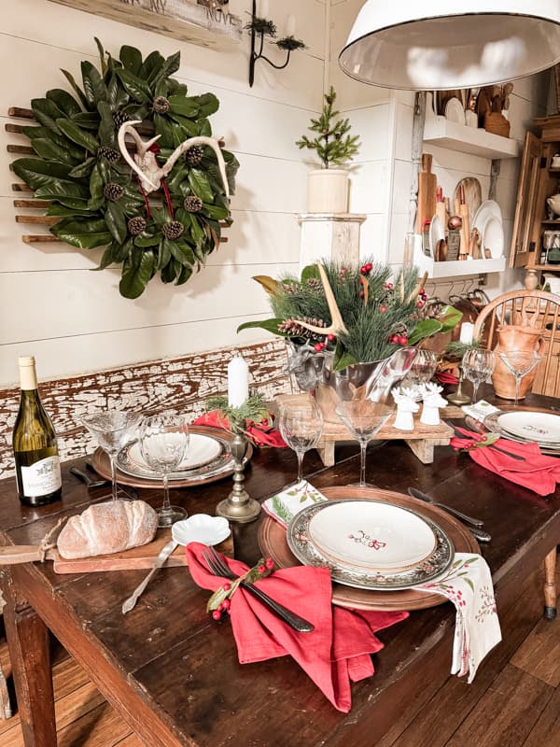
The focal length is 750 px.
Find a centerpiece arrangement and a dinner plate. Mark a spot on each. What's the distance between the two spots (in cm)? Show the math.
Centerpiece arrangement: at (350, 327), depth ≈ 149.0 cm
Dinner plate: at (361, 573), depth ≈ 113.8 cm
Difference across the image ≈ 39.4 cm
Depth difference = 149.0 - 113.8 = 35.2 cm
Total distance = √(difference across the image² + depth difference²) = √(39.4² + 35.2²) = 52.8 cm
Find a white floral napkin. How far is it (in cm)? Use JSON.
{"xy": [451, 584], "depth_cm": 111.5}
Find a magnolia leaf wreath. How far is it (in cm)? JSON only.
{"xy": [112, 181], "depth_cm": 207.7}
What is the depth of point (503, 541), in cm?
130.1
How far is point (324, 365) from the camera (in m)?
1.55
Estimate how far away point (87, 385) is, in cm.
225.3
